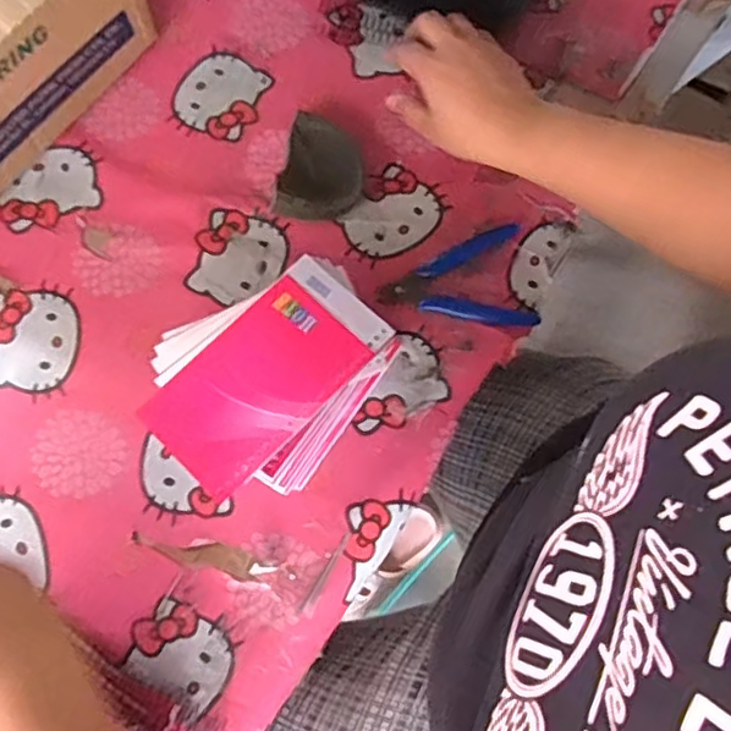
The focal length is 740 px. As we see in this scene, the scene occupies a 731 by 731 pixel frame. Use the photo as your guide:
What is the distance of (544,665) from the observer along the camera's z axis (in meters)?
0.28

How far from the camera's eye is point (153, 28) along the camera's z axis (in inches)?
24.20

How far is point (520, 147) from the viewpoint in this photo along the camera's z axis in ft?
1.68

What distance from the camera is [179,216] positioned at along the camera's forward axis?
0.59m

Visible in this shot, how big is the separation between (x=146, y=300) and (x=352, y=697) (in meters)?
0.33

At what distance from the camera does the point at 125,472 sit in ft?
1.74

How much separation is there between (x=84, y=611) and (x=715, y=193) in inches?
19.18

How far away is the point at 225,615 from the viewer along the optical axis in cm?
49.9

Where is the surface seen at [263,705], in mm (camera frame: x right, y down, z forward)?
(-68, 226, 489)

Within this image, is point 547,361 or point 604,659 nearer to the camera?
point 604,659

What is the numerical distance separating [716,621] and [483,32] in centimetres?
45.9

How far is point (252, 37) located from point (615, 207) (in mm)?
350

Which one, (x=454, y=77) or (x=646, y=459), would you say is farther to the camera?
(x=454, y=77)

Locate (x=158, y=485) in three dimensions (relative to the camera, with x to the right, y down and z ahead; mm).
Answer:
(-149, 87, 529)

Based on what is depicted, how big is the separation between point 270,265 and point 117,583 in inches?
10.15

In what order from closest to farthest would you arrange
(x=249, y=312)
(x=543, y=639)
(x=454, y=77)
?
(x=543, y=639)
(x=249, y=312)
(x=454, y=77)

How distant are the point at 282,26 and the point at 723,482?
0.54 meters

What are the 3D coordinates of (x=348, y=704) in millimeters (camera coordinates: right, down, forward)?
(-12, 246, 533)

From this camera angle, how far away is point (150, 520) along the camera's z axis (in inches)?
20.41

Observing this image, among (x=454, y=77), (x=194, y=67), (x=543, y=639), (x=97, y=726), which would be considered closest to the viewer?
(x=97, y=726)

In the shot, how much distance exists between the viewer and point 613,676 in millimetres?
254

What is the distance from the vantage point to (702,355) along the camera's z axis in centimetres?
31.4
